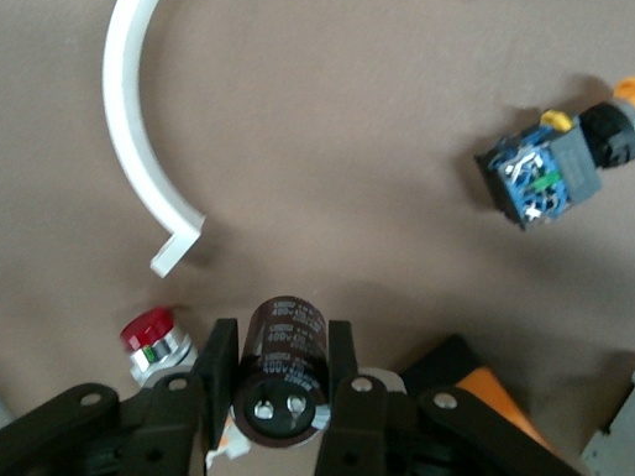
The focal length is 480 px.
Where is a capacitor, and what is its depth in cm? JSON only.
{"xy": [282, 371], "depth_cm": 13.0}
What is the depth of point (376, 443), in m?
0.089
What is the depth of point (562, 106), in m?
0.221
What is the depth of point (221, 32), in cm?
20.4
